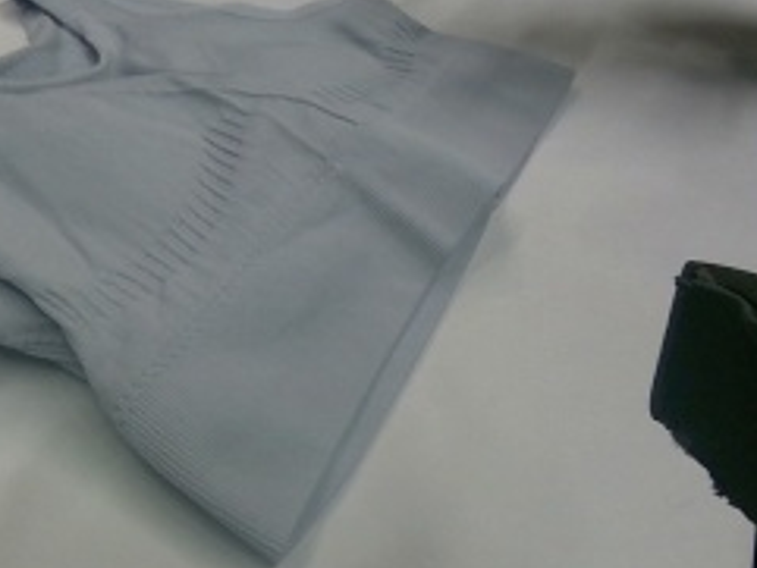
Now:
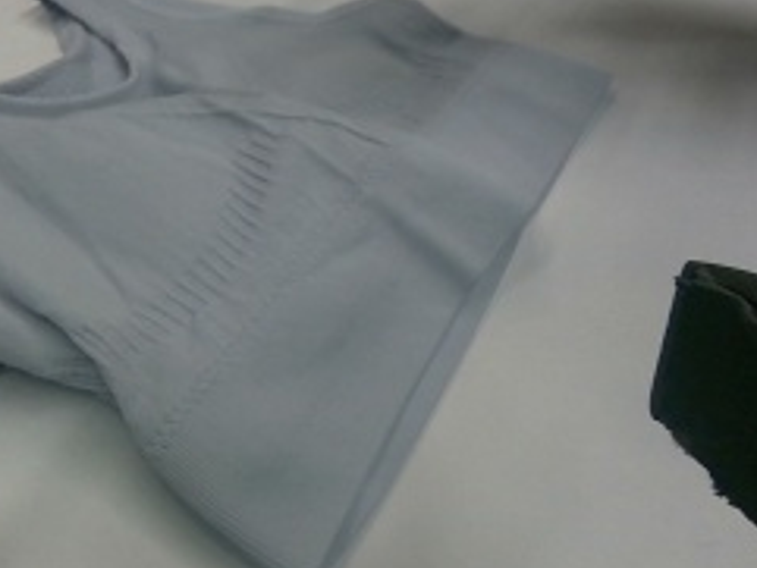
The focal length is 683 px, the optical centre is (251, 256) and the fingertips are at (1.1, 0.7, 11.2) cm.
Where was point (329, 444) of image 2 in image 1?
[302, 412]
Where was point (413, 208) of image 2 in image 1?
[384, 185]
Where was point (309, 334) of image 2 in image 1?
[280, 303]
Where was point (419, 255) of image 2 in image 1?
[391, 230]
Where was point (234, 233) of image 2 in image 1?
[203, 205]
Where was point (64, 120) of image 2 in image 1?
[32, 96]
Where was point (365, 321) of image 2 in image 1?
[337, 293]
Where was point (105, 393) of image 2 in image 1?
[70, 361]
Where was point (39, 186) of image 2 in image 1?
[5, 157]
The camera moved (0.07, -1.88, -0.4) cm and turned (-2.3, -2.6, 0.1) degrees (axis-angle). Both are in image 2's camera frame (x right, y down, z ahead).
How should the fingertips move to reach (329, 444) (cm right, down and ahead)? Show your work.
Same point in image 1: (302, 412)
Lens distortion: small
Without the rotation = (302, 412) rotated by (2.3, 2.6, -0.1) degrees = (333, 384)
Shift in y = 384 - 444 = -60 px
Pixels from centre = 384 - 256 = 128 px
Depth = (focal length * move down - pixels from centre * move ahead) / shift = (683 * (-1.88) - 128 * (-0.4)) / (-60) = (-1284.04 - (-51.2)) / (-60) = -1232.84 / (-60) = 20.5 cm
Right of the camera = (x - centre x) * depth / focal length = (329 - 251) * 20.5 / 683 = 2.3 cm
Down from the camera = (y - centre y) * depth / focal length = (444 - 256) * 20.5 / 683 = 5.6 cm
Offset = (right, down, depth) - fingertips = (2.3, 5.6, 20.5) - (1.1, 0.7, 11.2) = (1.2, 4.9, 9.3) cm
Between the fingers? no
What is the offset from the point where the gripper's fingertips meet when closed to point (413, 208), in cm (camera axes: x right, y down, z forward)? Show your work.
Same point in image 1: (384, 185)
Lens distortion: small
Without the rotation = (384, 185) rotated by (2.3, 2.6, -0.1) degrees = (417, 156)
Shift in y = 156 - 208 = -52 px
Pixels from centre = 156 - 256 = -100 px
Depth = (focal length * move down - pixels from centre * move ahead) / shift = (683 * (-1.88) - (-100) * (-0.4)) / (-52) = (-1284.04 - 40) / (-52) = -1324.04 / (-52) = 25.5 cm
Right of the camera = (x - centre x) * depth / focal length = (413 - 251) * 25.5 / 683 = 6.0 cm
Down from the camera = (y - centre y) * depth / focal length = (208 - 256) * 25.5 / 683 = -1.8 cm
Offset = (right, down, depth) - fingertips = (6.0, -1.8, 25.5) - (1.1, 0.7, 11.2) = (4.9, -2.5, 14.3) cm
Between the fingers? no
